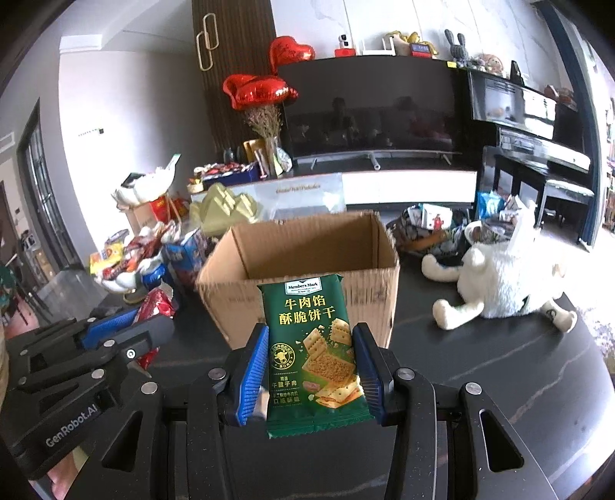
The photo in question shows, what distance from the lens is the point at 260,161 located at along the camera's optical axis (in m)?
1.464

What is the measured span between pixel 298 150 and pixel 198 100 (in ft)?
8.874

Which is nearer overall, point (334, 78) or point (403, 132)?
point (334, 78)

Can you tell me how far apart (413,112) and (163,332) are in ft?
5.672

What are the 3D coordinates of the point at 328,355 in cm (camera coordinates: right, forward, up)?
(0.8, 11.0, -4.4)

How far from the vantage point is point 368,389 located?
0.084 metres

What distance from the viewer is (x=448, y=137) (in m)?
1.295

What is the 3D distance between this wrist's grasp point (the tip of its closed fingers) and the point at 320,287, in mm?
24

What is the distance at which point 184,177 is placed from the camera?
273.0 cm

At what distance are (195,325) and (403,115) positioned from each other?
1.642 metres

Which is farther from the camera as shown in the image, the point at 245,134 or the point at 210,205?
the point at 245,134

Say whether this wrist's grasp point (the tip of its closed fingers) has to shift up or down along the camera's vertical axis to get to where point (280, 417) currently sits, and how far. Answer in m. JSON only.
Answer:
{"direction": "down", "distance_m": 0.034}

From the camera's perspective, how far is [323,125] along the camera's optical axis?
4.602 feet

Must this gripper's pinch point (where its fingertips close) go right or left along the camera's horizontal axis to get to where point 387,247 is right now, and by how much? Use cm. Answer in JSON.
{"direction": "right", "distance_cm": 9.1}

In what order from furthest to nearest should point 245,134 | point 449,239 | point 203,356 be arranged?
point 245,134 > point 449,239 > point 203,356

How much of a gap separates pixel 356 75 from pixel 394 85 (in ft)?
0.851

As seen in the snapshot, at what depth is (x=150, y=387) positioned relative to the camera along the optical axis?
0.062 metres

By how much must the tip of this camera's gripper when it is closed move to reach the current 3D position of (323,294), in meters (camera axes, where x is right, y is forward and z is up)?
(0.006, 0.001, 0.020)

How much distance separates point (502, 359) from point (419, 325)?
153mm

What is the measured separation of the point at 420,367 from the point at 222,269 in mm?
315

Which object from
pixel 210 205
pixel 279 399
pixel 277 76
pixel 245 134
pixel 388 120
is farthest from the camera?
pixel 245 134

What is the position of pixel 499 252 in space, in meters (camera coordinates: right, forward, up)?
(0.311, 0.301, 0.020)

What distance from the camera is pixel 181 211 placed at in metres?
2.424

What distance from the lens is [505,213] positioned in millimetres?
398

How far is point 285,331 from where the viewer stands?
0.118m

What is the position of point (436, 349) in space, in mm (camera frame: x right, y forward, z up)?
(184, 297, -124)

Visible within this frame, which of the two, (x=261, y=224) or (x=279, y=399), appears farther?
(x=261, y=224)
